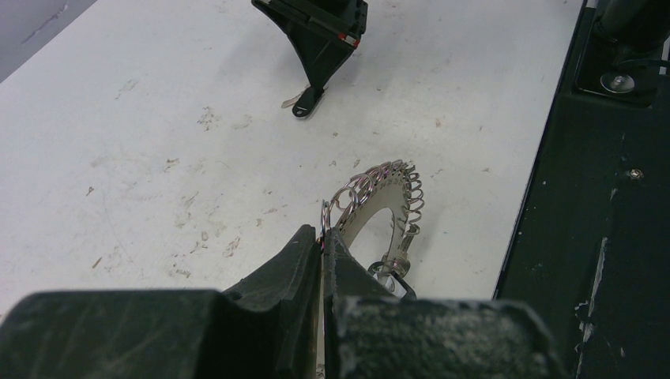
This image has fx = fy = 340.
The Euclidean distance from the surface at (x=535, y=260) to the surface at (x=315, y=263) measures 24 cm.
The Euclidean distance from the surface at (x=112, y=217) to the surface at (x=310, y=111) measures 24 cm.
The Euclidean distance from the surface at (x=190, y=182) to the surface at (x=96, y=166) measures 13 cm.
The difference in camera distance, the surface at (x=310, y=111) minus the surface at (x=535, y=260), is 10 cm.
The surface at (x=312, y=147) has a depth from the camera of 37 cm.
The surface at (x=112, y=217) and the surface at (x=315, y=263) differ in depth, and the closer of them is the surface at (x=315, y=263).
